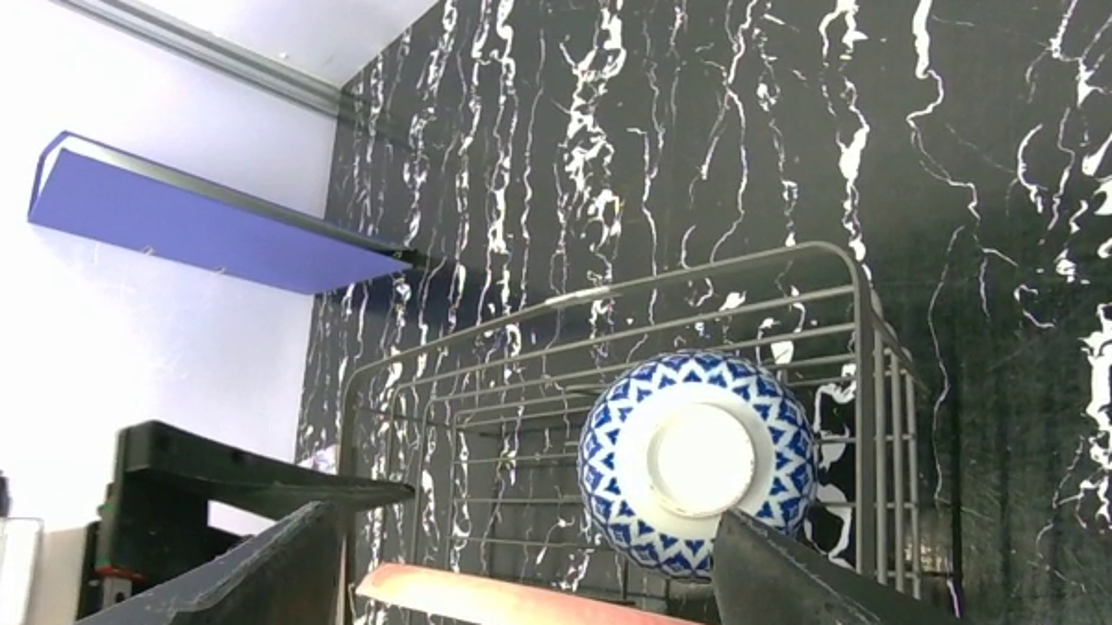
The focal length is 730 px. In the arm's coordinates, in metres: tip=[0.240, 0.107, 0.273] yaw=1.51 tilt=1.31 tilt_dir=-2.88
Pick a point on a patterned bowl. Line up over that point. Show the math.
Patterned bowl: at (694, 436)
Spot straight below the gripper: (988, 566)
Offset right in the image ≈ -0.069 m
Offset up in the image ≈ 0.055 m
Image right, in the arm's axes = (cos(yaw), sin(yaw)) = (cos(1.51), sin(1.51)) = (0.061, 0.998)
Image up, in the arm's axes = (-sin(yaw), cos(yaw)) = (-0.998, 0.061)
Move = offset right * image right + offset up * image up = -0.069 * (0.061, 0.998) + 0.055 * (-0.998, 0.061) = (-0.059, -0.066) m
Goal = tip + move = (0.240, 0.107) + (-0.059, -0.066) = (0.181, 0.041) m
Length of the move = sqrt((-0.059)^2 + (-0.066)^2) = 0.089 m
Lined up already (within 0.02 m)? 0.089 >= 0.02, so no
